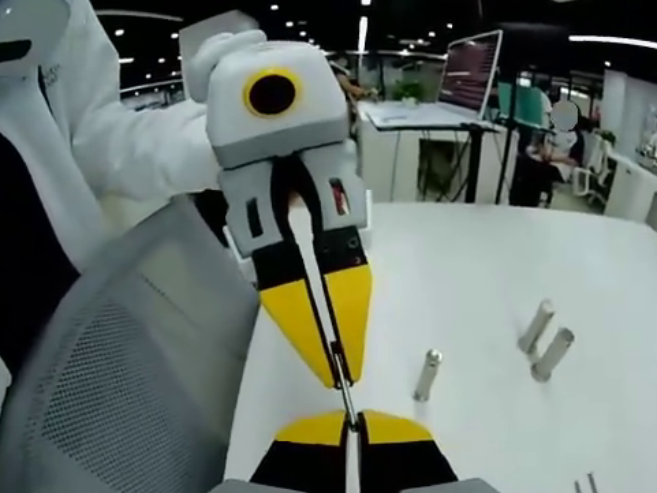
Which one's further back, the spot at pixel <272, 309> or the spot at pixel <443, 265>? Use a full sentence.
Of the spot at pixel <272, 309> and the spot at pixel <443, 265>, the one farther from the camera is the spot at pixel <443, 265>.

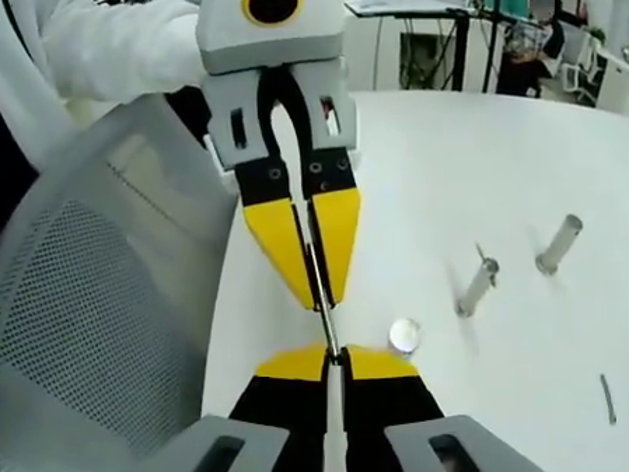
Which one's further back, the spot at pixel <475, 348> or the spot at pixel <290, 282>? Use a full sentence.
Of the spot at pixel <475, 348> and the spot at pixel <290, 282>, the one farther from the camera is the spot at pixel <475, 348>.

